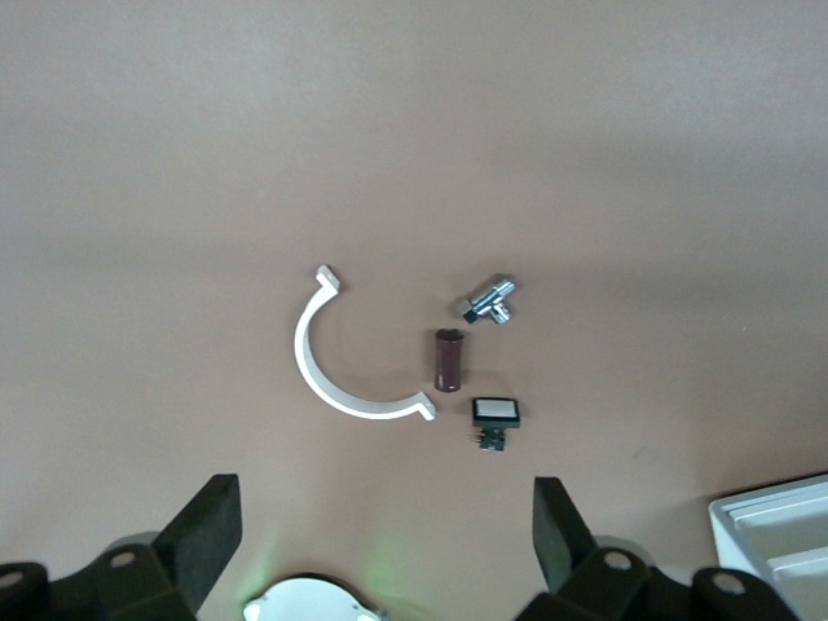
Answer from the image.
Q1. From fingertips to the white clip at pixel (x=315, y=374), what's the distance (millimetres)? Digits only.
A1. 393

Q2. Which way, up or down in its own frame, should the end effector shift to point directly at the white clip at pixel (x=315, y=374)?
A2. down

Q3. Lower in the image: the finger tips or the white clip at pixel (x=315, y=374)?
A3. the finger tips

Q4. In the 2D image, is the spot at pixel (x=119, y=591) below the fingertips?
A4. yes

